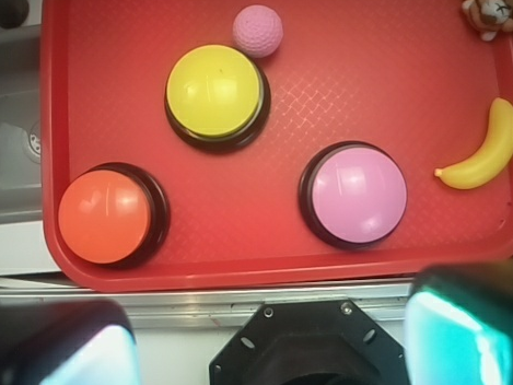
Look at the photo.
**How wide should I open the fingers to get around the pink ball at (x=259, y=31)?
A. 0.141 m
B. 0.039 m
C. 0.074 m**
B.

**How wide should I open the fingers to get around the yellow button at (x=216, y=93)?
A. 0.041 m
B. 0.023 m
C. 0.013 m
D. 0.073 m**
D.

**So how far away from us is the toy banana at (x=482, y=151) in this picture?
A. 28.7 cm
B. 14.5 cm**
A.

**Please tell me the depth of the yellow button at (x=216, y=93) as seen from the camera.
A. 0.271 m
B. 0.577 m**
A.

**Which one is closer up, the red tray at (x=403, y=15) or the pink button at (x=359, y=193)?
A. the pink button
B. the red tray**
A.

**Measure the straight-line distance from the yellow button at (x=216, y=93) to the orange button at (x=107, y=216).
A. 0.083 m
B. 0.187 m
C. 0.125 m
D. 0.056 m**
C.

